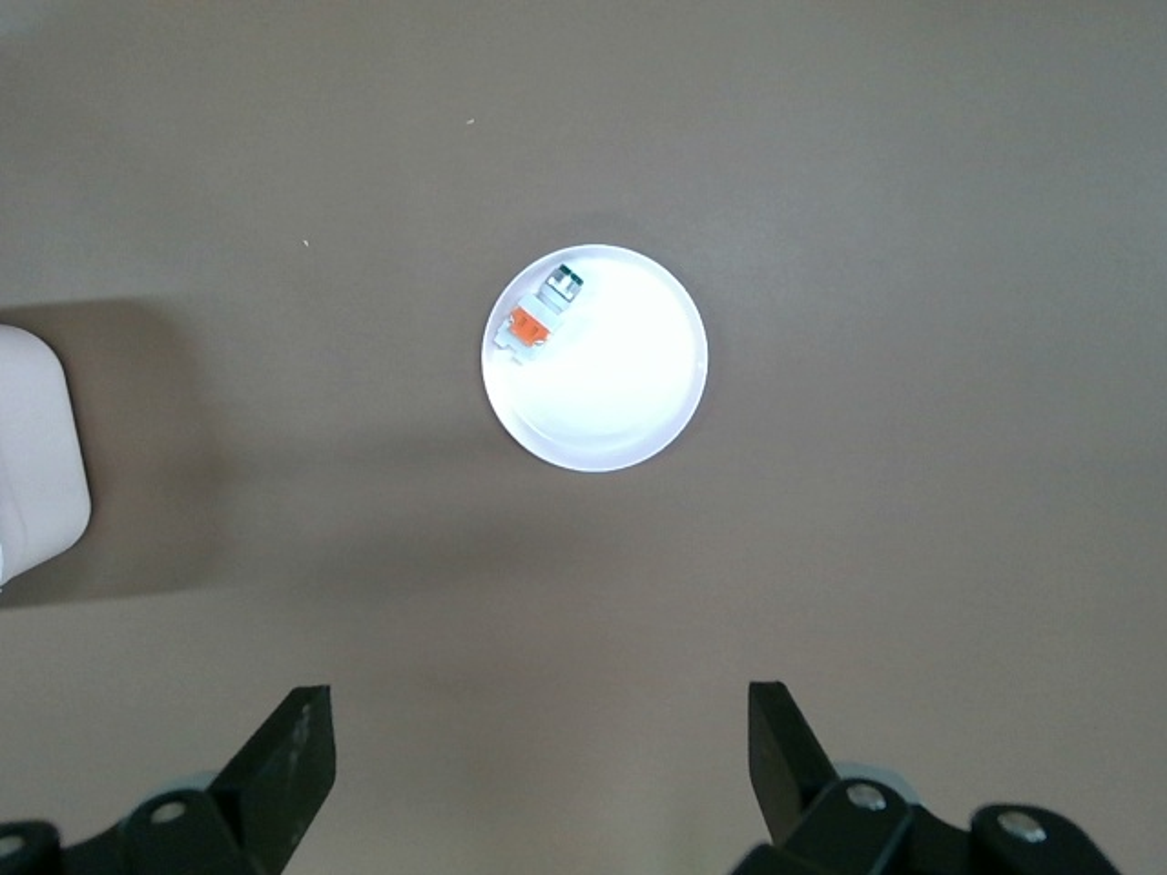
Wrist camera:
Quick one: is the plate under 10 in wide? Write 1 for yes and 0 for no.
1

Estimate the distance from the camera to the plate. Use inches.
Depth: 23.5 in.

